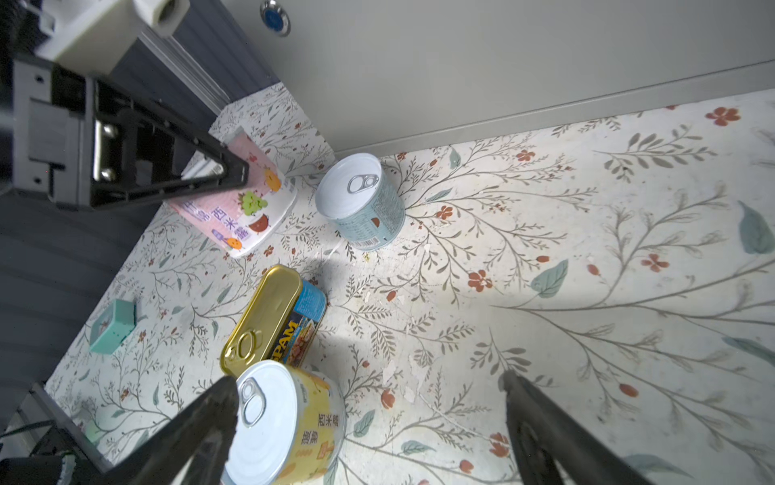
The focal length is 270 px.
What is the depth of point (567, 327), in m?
0.184
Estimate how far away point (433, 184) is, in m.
0.296
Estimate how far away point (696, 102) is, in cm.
21.2
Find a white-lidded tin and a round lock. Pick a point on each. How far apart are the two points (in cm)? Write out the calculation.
White-lidded tin: at (356, 196), depth ≈ 25.5 cm
Round lock: at (275, 19), depth ≈ 24.1 cm
Difference across the image ≈ 16.1 cm
Depth difference = 25.5 − 24.1 = 1.4 cm
Total distance = √(difference across the image² + depth difference²) = √(16.1² + 1.4²) = 16.2 cm
